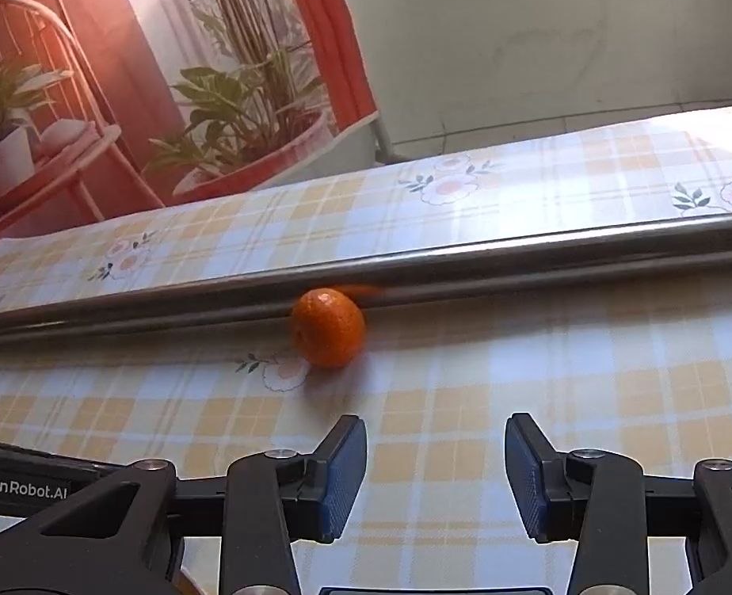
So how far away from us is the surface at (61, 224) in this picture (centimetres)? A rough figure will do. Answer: 96
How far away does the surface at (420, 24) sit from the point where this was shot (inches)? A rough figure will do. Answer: 49
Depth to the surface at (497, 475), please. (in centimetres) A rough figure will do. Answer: 23
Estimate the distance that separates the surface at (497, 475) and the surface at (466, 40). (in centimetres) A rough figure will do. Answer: 124
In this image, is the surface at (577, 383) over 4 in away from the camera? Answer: yes
